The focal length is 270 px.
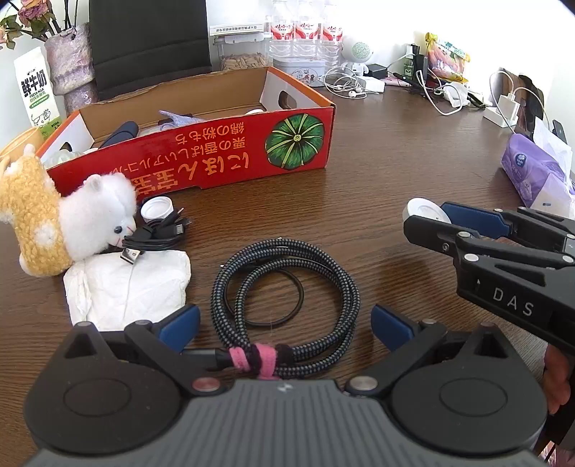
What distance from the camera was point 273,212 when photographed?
0.23m

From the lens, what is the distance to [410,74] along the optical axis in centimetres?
60.8

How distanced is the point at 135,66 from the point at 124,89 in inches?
2.24

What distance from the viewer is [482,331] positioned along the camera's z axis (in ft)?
0.24

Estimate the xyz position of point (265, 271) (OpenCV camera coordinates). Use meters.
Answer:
(-0.014, 0.021, 0.178)

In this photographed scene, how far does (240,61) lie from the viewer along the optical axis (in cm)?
45.5

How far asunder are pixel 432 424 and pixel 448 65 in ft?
3.11

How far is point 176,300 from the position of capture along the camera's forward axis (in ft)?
0.51

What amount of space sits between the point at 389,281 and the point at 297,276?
0.07 meters

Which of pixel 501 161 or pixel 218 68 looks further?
pixel 218 68

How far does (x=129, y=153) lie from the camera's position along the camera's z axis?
0.19 metres

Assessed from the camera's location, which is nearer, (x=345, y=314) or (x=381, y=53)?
(x=345, y=314)

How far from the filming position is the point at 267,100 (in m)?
0.38

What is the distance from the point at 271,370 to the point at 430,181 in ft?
0.88

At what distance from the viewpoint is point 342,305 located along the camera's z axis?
155mm

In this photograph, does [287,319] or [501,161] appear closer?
[287,319]

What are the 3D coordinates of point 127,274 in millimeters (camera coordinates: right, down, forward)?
(-114, 25, 167)
